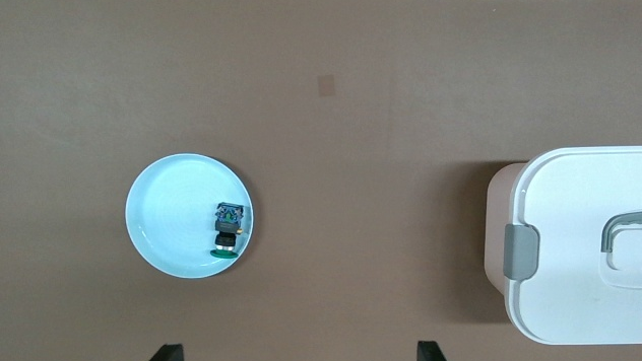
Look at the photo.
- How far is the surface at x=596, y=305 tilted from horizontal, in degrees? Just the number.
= 1
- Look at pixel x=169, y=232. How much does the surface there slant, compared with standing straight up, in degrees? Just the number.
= 88
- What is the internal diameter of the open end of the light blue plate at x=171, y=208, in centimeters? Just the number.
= 17
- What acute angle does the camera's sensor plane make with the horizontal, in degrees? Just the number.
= 4
